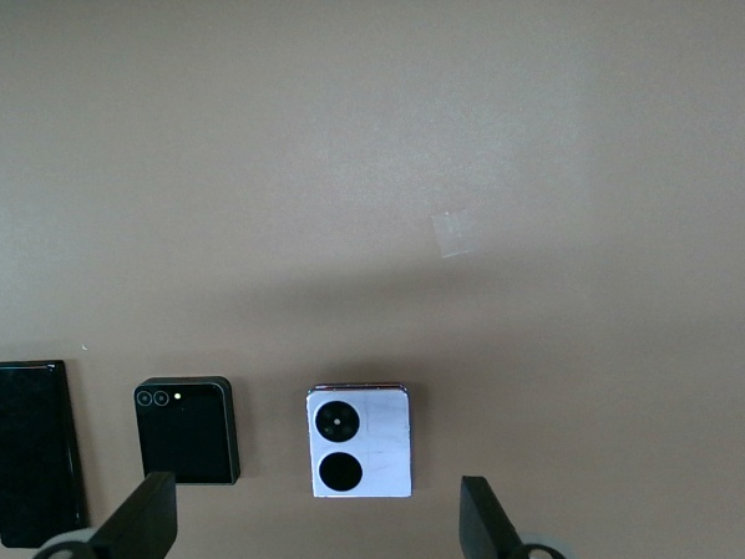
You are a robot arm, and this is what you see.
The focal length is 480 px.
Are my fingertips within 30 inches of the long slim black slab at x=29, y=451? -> yes
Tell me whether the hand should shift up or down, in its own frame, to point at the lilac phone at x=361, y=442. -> In the gripper frame, the vertical direction toward the lilac phone at x=361, y=442 is down.
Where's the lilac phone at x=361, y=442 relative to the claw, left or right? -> Right, judging by the image.
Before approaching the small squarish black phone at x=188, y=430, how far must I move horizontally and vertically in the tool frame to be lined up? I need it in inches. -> It's 4.4 inches to the left and 2.0 inches down in the gripper's frame.
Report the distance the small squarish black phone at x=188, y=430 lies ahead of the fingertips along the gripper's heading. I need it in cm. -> The small squarish black phone at x=188, y=430: 19.5 centimeters.
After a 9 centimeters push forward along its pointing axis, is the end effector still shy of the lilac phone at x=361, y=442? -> yes
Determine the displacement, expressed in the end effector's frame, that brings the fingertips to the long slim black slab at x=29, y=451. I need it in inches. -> In the end effector's own frame, reaching the long slim black slab at x=29, y=451 takes a move of 9.8 inches to the left, 3.0 inches down and 8.4 inches forward.
